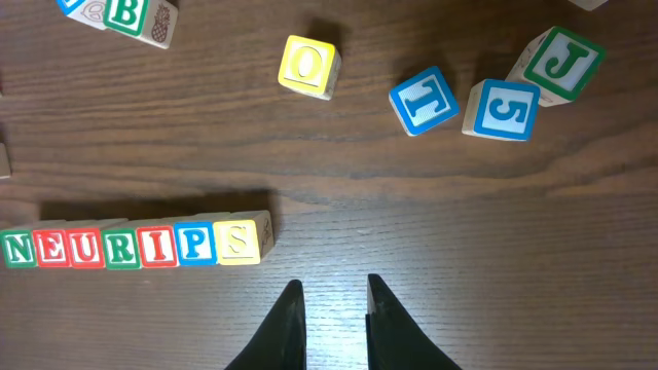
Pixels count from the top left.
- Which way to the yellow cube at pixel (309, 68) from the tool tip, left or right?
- left
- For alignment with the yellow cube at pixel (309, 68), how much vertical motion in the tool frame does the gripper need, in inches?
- up 2.0 inches
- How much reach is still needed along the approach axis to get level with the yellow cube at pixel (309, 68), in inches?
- about 5.4 inches
